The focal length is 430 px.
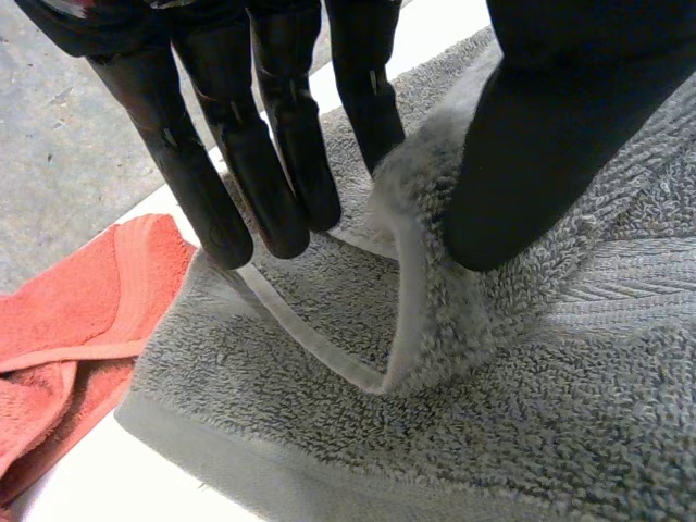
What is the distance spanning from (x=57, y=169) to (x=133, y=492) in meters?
0.468

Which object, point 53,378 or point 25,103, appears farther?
point 25,103

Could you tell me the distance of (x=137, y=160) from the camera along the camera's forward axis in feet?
1.779

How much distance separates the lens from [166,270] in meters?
0.244

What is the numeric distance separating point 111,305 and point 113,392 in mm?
67

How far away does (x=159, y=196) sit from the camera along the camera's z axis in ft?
1.718

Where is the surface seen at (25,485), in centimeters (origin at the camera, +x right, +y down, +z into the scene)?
(-14.9, 10.2, 19.6)

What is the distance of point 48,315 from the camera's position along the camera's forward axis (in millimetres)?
285

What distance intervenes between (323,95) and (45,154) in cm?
32.9

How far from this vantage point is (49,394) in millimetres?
217

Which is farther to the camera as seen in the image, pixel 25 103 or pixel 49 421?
pixel 25 103

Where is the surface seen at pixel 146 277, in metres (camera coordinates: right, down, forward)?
(-0.120, 0.008, 0.251)

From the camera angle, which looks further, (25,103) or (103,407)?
(25,103)

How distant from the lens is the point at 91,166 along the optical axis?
517 millimetres

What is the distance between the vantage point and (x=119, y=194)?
541 mm

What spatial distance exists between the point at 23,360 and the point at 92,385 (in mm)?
47

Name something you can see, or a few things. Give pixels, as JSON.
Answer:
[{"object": "towel", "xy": [522, 413]}]

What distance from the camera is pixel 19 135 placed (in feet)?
1.545
